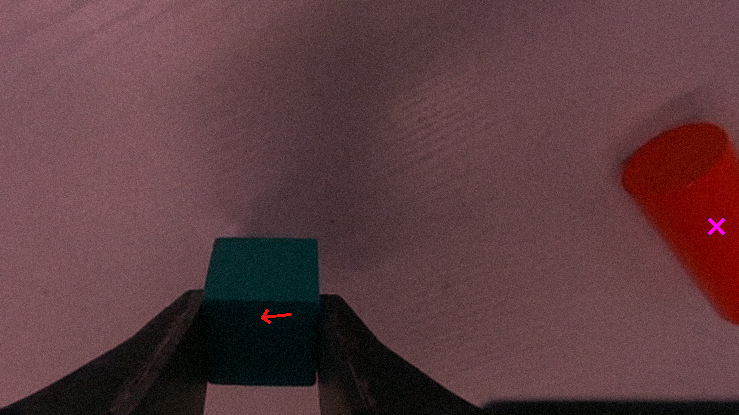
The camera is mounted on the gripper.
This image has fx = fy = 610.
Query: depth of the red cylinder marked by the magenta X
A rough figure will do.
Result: about 140 mm
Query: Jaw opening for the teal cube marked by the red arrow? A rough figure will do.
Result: about 25 mm
